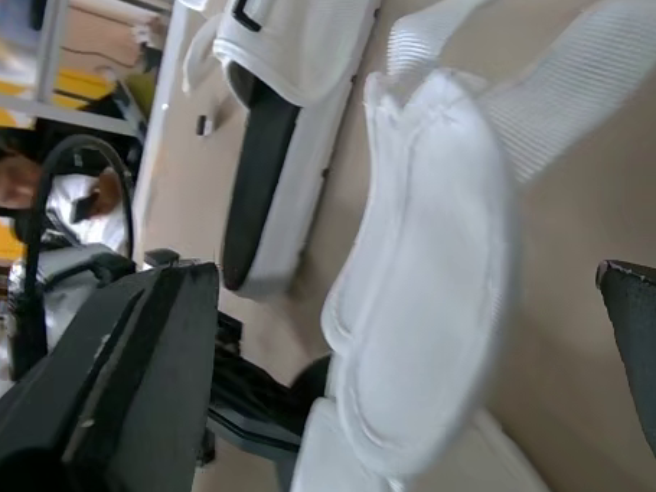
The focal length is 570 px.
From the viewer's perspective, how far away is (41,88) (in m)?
1.102

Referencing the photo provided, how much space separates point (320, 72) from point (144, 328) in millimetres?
227

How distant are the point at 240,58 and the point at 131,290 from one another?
204 millimetres

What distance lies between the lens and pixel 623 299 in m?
0.091

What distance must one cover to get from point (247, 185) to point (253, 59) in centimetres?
8.0

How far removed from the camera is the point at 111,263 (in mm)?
297

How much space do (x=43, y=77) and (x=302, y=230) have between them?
1.012 metres

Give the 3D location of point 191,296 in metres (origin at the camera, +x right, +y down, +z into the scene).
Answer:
(-0.020, 0.008, 0.086)

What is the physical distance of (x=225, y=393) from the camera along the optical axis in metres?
0.238

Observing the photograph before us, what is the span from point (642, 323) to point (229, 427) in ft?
0.608

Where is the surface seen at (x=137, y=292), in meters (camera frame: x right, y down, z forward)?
(-0.026, 0.006, 0.077)

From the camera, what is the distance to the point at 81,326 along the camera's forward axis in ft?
0.231

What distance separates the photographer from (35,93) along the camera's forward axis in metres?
1.110

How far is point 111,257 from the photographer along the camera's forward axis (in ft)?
0.998

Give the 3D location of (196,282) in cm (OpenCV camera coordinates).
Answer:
(-2.1, 0.6, 9.1)

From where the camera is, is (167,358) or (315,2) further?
(315,2)

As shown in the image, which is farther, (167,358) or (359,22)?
(359,22)

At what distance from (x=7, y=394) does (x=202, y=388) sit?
0.102 ft

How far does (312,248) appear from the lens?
30.3 cm

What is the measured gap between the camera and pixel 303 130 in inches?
11.18
